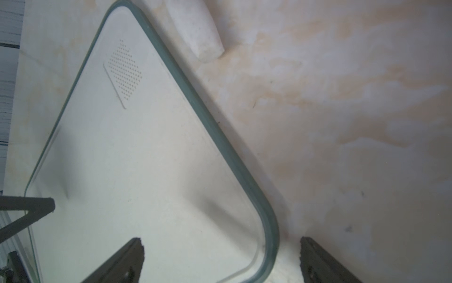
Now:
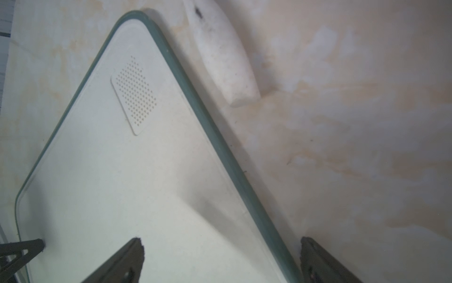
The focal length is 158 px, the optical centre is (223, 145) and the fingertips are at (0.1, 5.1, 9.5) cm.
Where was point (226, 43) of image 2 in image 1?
[191, 5]
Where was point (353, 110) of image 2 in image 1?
[303, 48]
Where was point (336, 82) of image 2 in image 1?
[287, 27]
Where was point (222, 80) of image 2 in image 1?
[189, 36]
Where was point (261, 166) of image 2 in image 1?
[232, 114]
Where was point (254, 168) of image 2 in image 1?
[226, 117]
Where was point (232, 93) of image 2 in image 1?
[197, 46]
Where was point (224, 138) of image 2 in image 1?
[200, 97]
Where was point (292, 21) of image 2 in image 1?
out of view
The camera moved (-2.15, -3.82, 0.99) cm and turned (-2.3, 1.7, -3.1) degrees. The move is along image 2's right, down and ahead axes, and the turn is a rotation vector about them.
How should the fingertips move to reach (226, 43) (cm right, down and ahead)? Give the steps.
Same point in image 1: (191, 5)
Lens distortion: small
With the camera's turn undone = (191, 5) rotated by (2.3, -1.7, 3.1) degrees = (193, -9)
Shift in y = -9 - 43 = -52 px
Pixels from centre = -9 - 145 = -154 px
Depth = (focal length · move down - pixels from centre · move ahead) / shift = (158 · (-3.82) - (-154) · 0.99) / (-52) = (-603.56 - (-152.46)) / (-52) = -451.1 / (-52) = 8.7 cm
Right of the camera ≈ 0.2 cm
Down from the camera ≈ -5.2 cm
Offset = (right, down, depth) - fingertips = (0.2, -5.2, 8.7) - (0.1, 5.1, 9.5) = (0.1, -10.3, -0.8) cm
Between the fingers? no
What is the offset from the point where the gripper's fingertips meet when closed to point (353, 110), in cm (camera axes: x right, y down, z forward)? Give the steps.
Same point in image 1: (303, 48)
Lens distortion: small, but non-square pixels can throw off triangulation
Depth ≈ 8.5 cm
Right of the camera = (x - centre x) · depth / focal length = (353 - 223) · 8.5 / 158 = 7.0 cm
Down from the camera = (y - centre y) · depth / focal length = (110 - 145) · 8.5 / 158 = -1.9 cm
Offset = (right, down, depth) - fingertips = (7.0, -1.9, 8.5) - (0.1, 5.1, 9.5) = (6.9, -7.0, -1.0) cm
Between the fingers? no
